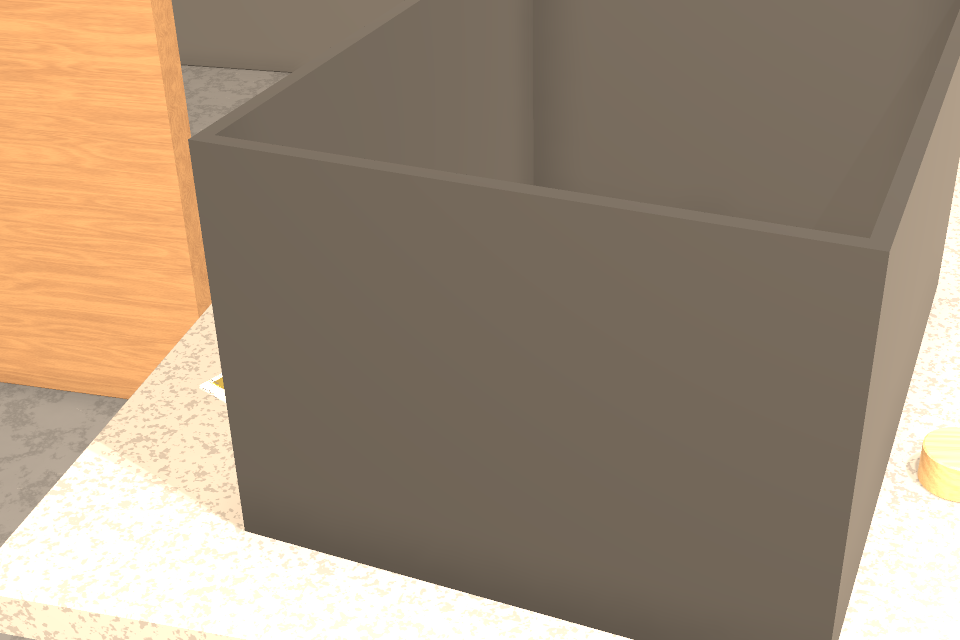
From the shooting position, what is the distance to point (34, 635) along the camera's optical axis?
0.67m

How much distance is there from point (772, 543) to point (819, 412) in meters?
0.07

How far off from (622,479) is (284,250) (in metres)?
0.18

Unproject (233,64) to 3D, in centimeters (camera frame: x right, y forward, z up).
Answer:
(-60.7, 326.9, 62.9)

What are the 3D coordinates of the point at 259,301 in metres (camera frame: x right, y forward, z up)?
(-0.102, 0.612, 0.009)

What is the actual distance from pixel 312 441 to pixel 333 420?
0.80 inches

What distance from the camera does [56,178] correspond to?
183.8 centimetres

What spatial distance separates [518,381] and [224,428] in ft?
0.87

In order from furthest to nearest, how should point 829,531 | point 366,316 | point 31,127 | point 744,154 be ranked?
1. point 31,127
2. point 744,154
3. point 366,316
4. point 829,531

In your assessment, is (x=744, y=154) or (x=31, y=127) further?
(x=31, y=127)

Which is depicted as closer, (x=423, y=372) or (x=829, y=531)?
(x=829, y=531)

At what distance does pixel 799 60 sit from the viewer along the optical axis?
85.8cm

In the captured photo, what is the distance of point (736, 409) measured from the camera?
535mm

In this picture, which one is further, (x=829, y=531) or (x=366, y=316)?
(x=366, y=316)

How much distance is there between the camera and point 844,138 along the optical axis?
34.29 inches

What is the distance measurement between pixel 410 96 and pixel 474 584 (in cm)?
28.5

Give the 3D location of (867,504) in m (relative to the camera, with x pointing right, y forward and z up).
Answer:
(0.184, 0.629, -0.087)

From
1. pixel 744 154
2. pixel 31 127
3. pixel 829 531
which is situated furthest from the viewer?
pixel 31 127

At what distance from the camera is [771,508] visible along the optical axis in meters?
0.55

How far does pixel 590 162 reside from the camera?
95.5cm

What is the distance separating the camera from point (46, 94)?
1773mm

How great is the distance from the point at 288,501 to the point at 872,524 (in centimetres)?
30.0

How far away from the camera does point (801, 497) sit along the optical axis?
0.54m
